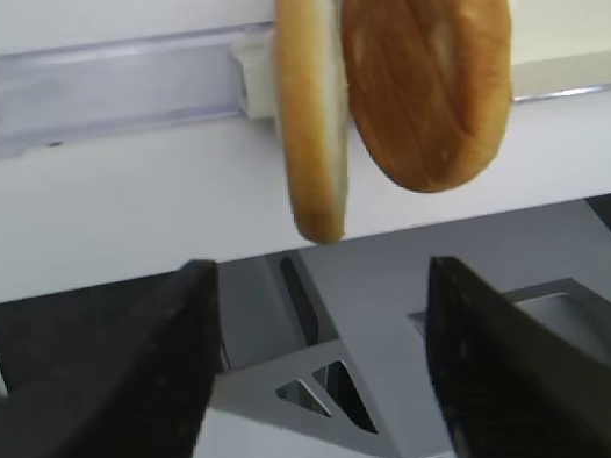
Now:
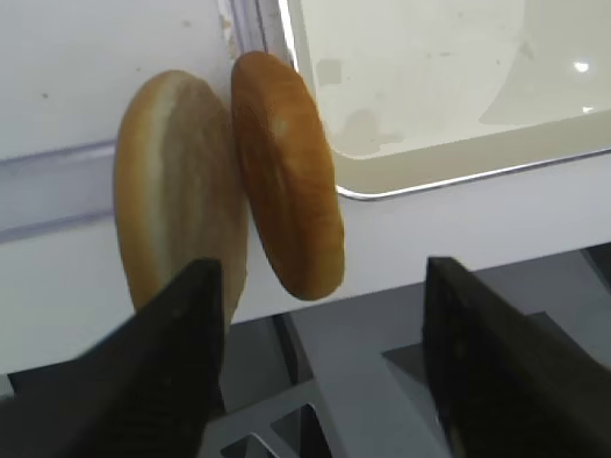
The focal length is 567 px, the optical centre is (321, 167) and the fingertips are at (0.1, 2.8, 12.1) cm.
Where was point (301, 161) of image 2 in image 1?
[480, 12]
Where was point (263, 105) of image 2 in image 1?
out of view
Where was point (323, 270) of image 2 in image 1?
[482, 142]
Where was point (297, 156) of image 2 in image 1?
[477, 6]
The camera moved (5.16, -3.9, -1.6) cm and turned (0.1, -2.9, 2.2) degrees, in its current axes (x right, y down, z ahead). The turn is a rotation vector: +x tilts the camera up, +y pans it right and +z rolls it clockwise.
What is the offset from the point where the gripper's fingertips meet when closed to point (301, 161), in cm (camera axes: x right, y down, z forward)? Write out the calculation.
Same point in image 1: (480, 12)
Lens distortion: small
Without the rotation = (480, 12) rotated by (-0.1, 2.9, -2.2) degrees = (505, 4)
Disparity in x = 505 − 301 = 204 px
Pixels from centre = 505 − 321 = 184 px
Depth = (focal length × move right − pixels from centre × move ahead) ÷ disparity = (567 × 5.16 − 184 × (-1.6)) ÷ 204 = (2925.72 − (-294.4)) ÷ 204 = 3220.12 ÷ 204 = 15.8 cm
Right of the camera = (x − centre x) × depth ÷ focal length = (301 − 321) × 15.8 ÷ 567 = -0.6 cm
Down from the camera = (y − centre y) × depth ÷ focal length = (161 − 167) × 15.8 ÷ 567 = -0.2 cm
From the fingertips = (right, down, depth) − fingertips = (-0.6, -0.2, 15.8) − (0.1, 2.8, 12.1) = (-0.7, -3.0, 3.7) cm
Between the fingers? no
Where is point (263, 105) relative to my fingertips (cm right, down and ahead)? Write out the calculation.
Same point in image 1: out of view, so can't triangulate
Depth by eye ≈ 16.7 cm
Right of the camera = (x − centre x) × depth ÷ focal length = (263 − 321) × 16.7 ÷ 567 = -1.7 cm
Down from the camera = (y − centre y) × depth ÷ focal length = (105 − 167) × 16.7 ÷ 567 = -1.8 cm
From the fingertips = (right, down, depth) − fingertips = (-1.7, -1.8, 16.7) − (0.1, 2.8, 12.1) = (-1.8, -4.6, 4.6) cm
Between the fingers? no
